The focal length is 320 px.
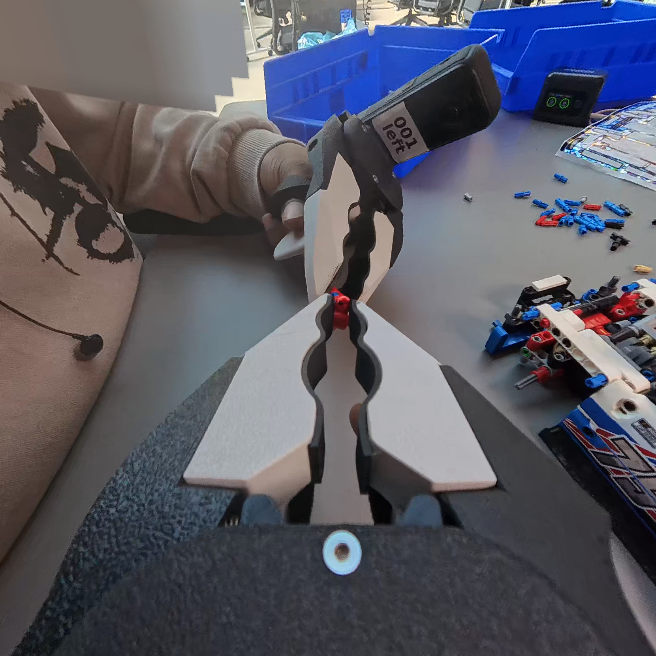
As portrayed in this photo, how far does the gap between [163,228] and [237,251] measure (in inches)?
3.66

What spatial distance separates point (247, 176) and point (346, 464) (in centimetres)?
25.3

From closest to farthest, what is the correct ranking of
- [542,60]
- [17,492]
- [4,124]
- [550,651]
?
1. [550,651]
2. [17,492]
3. [4,124]
4. [542,60]

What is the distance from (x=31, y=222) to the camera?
0.210 meters

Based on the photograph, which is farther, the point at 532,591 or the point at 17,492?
the point at 17,492

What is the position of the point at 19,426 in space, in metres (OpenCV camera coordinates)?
(-0.163, 0.052, 0.178)

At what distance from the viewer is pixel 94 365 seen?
22.3cm

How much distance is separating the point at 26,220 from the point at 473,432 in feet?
0.897

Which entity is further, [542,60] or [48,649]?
[542,60]

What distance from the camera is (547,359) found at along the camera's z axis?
18.8 cm

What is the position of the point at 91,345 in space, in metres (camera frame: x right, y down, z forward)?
(-0.155, 0.011, 0.220)

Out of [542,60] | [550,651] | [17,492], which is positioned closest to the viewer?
[550,651]

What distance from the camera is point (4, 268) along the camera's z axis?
190mm

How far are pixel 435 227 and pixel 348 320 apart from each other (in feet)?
0.749

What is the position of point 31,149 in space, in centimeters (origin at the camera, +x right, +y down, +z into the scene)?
(-19.6, -11.9, 22.4)

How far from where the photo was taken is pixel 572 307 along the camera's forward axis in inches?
7.92

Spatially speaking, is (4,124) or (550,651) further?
(4,124)

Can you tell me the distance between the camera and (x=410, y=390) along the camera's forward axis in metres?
0.084

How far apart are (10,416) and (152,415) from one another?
0.213 ft

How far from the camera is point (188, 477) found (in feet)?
0.215

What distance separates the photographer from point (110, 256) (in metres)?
0.264

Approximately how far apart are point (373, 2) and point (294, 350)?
6.166 meters

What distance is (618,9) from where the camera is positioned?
561 mm
